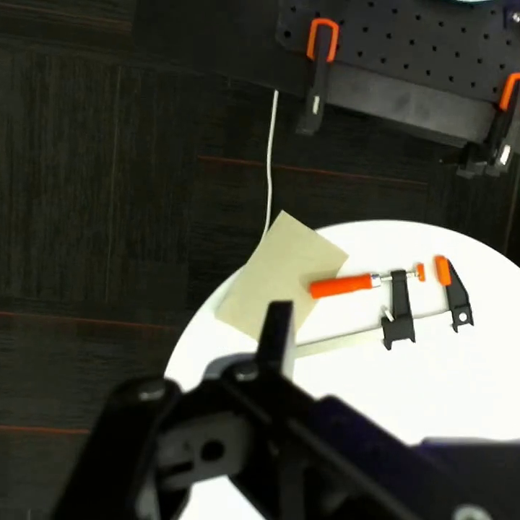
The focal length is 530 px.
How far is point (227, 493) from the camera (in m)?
0.75
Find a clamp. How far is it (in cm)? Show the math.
Location: (458, 298)
Edges: (443, 256), (464, 324)
Size in the image = √((464 - 443)² + (324 - 256)²) = 71 px
Physical size ≈ 9.6 cm
Distance = focal length · physical size / size in the image = 530 · 9.6 / 71 = 71.7 cm
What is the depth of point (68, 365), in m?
1.42
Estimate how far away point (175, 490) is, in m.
0.11
